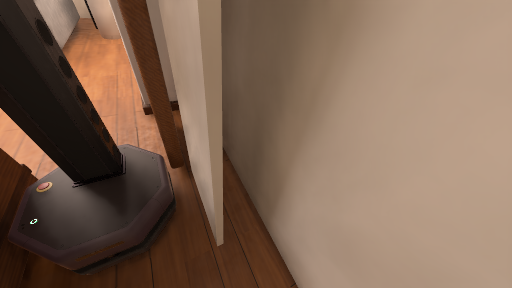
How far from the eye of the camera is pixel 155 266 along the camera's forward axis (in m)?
0.792

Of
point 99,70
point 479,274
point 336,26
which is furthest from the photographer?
point 99,70

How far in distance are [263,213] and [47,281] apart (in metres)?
0.922

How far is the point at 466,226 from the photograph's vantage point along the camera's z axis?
0.255 metres

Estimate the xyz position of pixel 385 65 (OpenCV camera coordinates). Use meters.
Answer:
(0.213, -0.129, 0.295)

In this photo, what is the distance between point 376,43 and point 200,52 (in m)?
0.286

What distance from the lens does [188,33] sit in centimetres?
30.2

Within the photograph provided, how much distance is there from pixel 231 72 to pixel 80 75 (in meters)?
2.023

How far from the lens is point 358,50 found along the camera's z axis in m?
0.327

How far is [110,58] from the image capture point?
7.414ft

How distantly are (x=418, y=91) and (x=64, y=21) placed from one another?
12.465ft

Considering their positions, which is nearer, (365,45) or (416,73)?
(416,73)

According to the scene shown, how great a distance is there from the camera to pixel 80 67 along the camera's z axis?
6.564 feet

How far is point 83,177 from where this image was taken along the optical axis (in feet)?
2.437

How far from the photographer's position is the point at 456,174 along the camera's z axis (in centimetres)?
25.1

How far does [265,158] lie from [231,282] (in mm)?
562

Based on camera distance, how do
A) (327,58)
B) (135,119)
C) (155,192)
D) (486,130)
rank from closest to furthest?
(486,130) → (327,58) → (155,192) → (135,119)

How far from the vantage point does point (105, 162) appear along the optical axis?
747mm

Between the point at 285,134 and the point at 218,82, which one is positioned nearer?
the point at 218,82

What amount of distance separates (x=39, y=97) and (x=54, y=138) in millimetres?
153

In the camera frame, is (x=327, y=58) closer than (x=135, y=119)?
Yes

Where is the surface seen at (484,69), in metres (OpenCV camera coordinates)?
(0.265, -0.087, 0.208)

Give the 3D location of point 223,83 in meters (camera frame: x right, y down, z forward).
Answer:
(-0.184, -0.342, 1.015)
